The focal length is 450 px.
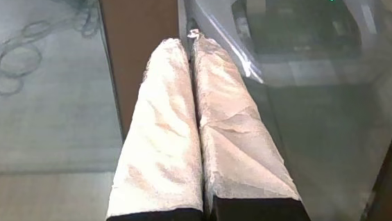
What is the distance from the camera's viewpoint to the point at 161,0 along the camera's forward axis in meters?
0.438

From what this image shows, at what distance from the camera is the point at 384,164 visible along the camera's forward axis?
0.800 meters

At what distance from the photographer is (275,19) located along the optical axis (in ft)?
1.791

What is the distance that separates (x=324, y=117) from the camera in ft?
2.301

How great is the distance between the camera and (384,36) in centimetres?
59.6

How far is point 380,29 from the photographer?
1.923 feet

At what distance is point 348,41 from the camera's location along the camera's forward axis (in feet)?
1.951

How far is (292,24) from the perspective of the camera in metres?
0.557
